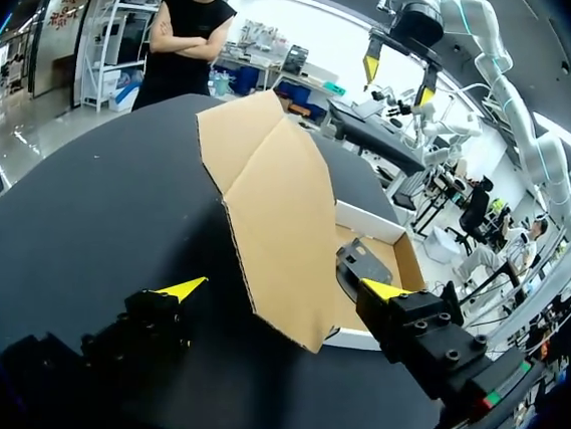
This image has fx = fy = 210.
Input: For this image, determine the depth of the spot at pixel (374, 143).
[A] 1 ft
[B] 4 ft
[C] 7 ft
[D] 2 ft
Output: [B]
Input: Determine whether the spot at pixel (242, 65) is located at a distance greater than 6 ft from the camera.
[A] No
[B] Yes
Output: [B]
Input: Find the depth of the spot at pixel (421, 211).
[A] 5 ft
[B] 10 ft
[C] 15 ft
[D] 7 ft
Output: [D]
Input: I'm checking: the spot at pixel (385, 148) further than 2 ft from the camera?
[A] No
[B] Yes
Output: [B]
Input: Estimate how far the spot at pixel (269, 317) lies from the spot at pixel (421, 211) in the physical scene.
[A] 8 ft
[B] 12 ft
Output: [A]
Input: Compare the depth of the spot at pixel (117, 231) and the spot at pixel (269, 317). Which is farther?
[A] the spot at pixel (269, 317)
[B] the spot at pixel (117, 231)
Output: [B]
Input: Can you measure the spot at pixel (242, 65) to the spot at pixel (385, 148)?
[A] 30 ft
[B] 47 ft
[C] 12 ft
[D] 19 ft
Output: [C]
